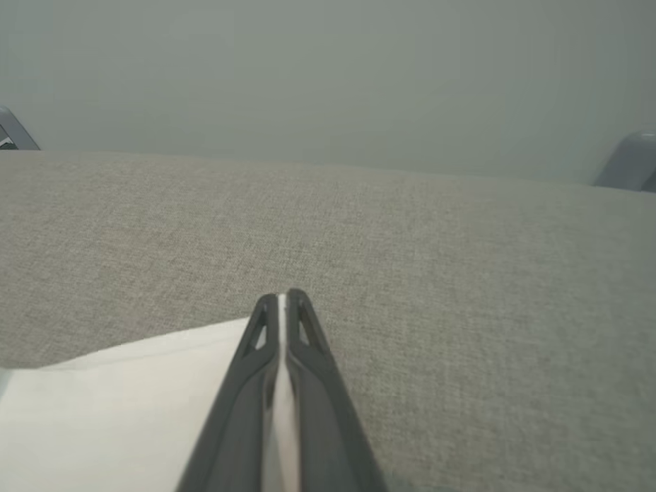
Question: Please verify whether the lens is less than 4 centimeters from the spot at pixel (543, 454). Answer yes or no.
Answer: No

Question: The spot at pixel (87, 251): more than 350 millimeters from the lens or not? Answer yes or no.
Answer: No

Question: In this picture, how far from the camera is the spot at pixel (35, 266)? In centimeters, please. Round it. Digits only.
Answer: 15

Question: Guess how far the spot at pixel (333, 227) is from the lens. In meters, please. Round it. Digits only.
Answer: 0.16

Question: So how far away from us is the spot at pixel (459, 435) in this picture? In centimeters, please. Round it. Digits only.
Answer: 10

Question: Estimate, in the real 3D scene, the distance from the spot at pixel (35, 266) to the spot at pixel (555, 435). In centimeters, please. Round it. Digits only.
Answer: 21

